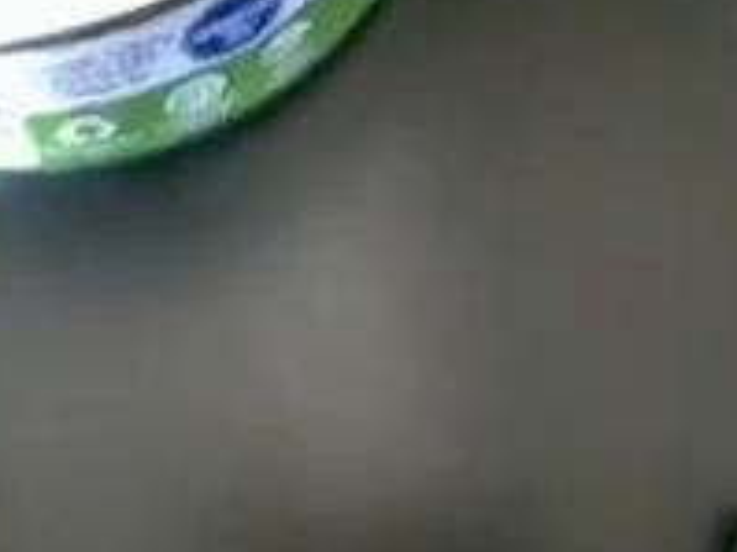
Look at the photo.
- How far does the camera sit from pixel [394, 124]? Measure in centimeters.
- 11.8 centimeters
- Compute the depth of pixel [1, 79] in camera coordinates. Measure in centimeters.
- 9.1 centimeters
- How far away from the viewer does pixel [9, 264] sit? Measure in centimeters.
- 11.2 centimeters
- From this vantage point, how far off is pixel [624, 376]? Measure in centimeters.
- 11.4 centimeters
- From this vantage point, how far off is pixel [61, 442]? Measure in centimeters.
- 10.9 centimeters
- Along the viewing direction, how far away is pixel [657, 250]? Measure in centimeters.
- 11.7 centimeters
